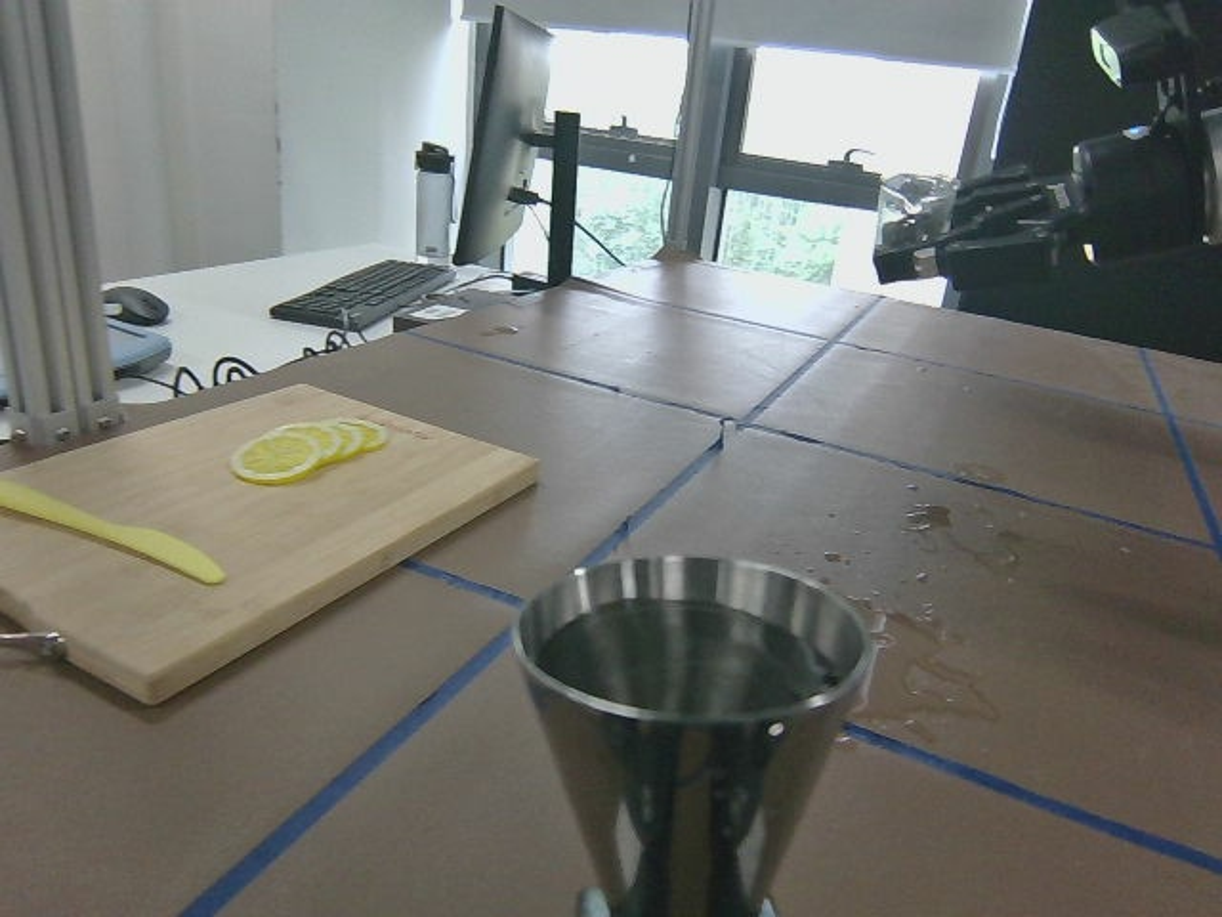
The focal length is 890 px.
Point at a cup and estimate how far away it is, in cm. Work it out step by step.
Location: (659, 730)
Opposite edges: (547, 736), (835, 736)
Span in pixels = 835 − 547 = 288 px
True span ≈ 5.2 cm
Depth = focal length × true span ÷ span in pixels = 890 × 5.2 ÷ 288 = 16.1 cm
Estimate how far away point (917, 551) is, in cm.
63.8
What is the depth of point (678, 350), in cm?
105.0
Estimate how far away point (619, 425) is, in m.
0.80
